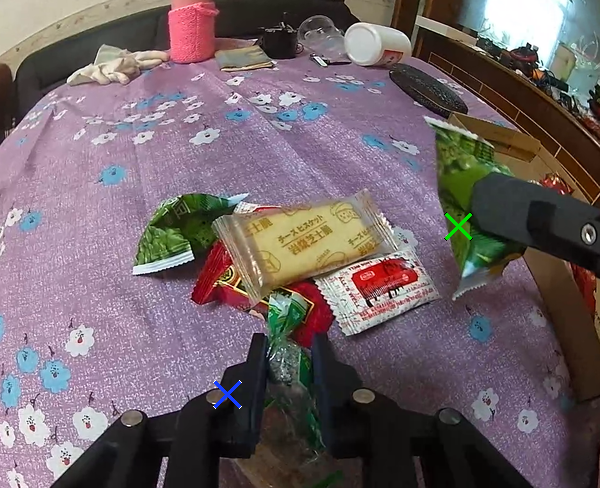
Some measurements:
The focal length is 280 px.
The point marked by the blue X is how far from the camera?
Looks like 75 millimeters.
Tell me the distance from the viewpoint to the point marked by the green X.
Roughly 84 millimeters.
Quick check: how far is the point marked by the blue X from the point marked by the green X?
The distance is about 92 millimeters.
